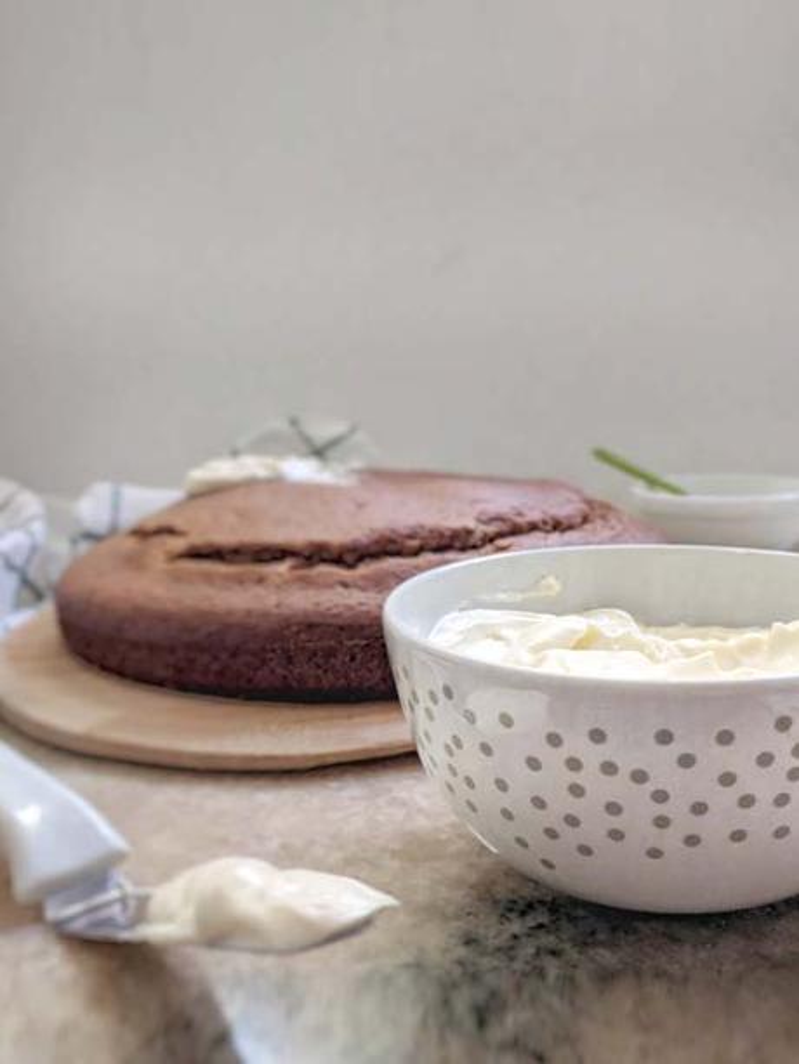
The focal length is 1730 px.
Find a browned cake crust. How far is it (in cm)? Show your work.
Location: (301, 577)
Edge pixels: (66, 634), (650, 530)
Size in pixels = sqrt((650 - 66)**2 + (634 - 530)**2) = 593 px
True size ~ 22.0 cm
Depth = focal length * true size / size in pixels = 1730 * 22.0 / 593 = 64.2 cm
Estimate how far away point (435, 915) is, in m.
0.47
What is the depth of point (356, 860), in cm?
50.0
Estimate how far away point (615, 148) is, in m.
0.85
